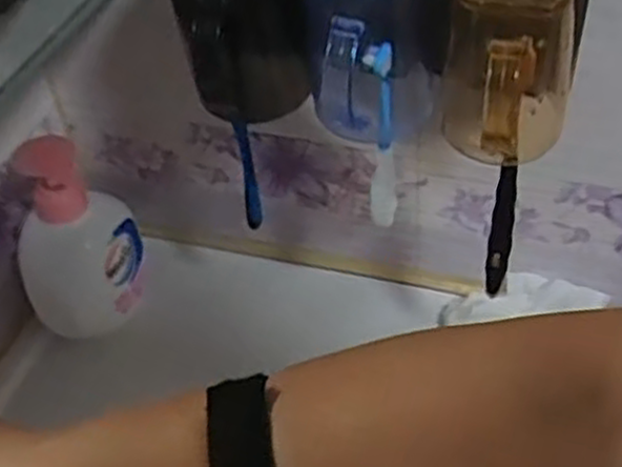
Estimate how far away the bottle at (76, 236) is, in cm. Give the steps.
Edges: (65, 137), (77, 339)
True size ≈ 15.7 cm
Size in pixels = √((77 − 65)² + (339 − 137)²) = 202 px
Focal length ≈ 830 px
Depth = focal length × true size / size in pixels = 830 × 15.7 / 202 = 64.5 cm
